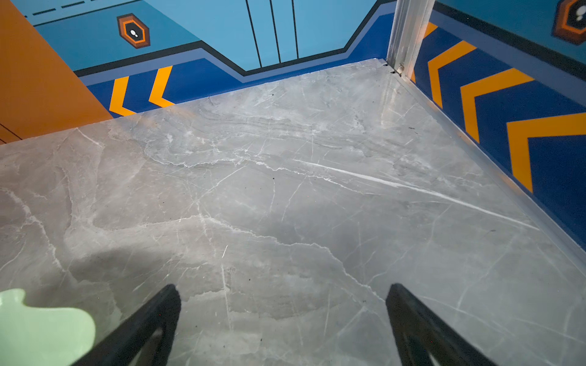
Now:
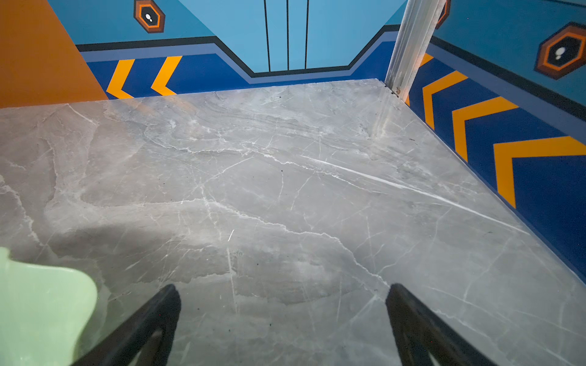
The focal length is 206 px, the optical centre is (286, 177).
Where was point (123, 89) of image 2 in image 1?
[123, 106]
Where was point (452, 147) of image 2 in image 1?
[463, 128]
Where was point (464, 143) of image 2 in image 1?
[474, 124]
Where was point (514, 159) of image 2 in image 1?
[530, 139]
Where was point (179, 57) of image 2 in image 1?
[169, 67]
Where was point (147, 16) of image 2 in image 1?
[132, 31]
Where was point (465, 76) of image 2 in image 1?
[473, 46]
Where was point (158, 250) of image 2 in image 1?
[160, 270]
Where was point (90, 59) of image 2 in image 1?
[89, 82]
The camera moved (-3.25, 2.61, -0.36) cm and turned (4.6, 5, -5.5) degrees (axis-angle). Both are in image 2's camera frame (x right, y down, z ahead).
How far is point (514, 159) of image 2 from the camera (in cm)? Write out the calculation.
Same point in image 1: (530, 139)
Lens distortion: small
Without the rotation = (530, 139) rotated by (-4.6, -5, 5.5) degrees = (491, 179)
Shift in x = 491 - 514 = -23 px
Pixels from centre = 491 - 286 = 205 px
Depth = (focal length · move right - pixels from centre · move ahead) / shift = (206 · (-3.25) - 205 · (-0.36)) / (-23) = (-669.5 - (-73.8)) / (-23) = -595.7 / (-23) = 25.9 cm
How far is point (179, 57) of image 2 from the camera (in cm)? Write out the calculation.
Same point in image 1: (169, 67)
Lens distortion: small, but non-square pixels can throw off triangulation
Depth ≈ 37.6 cm
